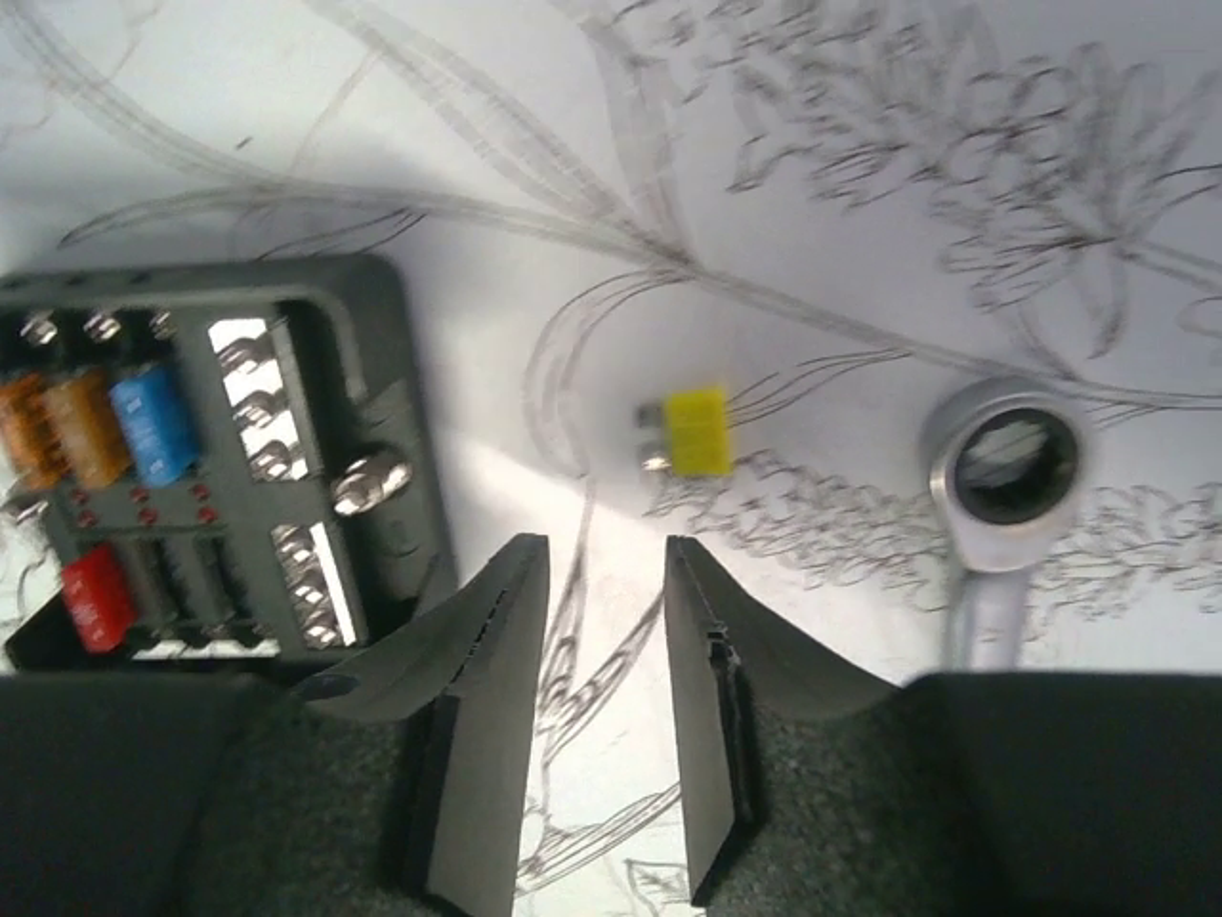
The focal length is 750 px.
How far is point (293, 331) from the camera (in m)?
0.128
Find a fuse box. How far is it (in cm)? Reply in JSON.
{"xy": [214, 428], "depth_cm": 13.6}
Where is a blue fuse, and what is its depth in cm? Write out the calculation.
Location: (149, 409)
Edge pixels: (136, 371), (177, 478)
Span in the image = sqrt((177 - 136)^2 + (478 - 371)^2) = 115 px
Actual span ≈ 2.0 cm
Distance = focal length * actual span / span in the image = 750 * 2.0 / 115 = 13.0 cm
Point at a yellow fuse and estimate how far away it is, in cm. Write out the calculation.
Location: (697, 428)
Edge pixels: (692, 392), (703, 474)
Span in the image = sqrt((703 - 692)^2 + (474 - 392)^2) = 83 px
Actual span ≈ 1.8 cm
Distance = focal length * actual span / span in the image = 750 * 1.8 / 83 = 16.3 cm
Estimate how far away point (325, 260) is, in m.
0.138
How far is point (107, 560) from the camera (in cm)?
14.9
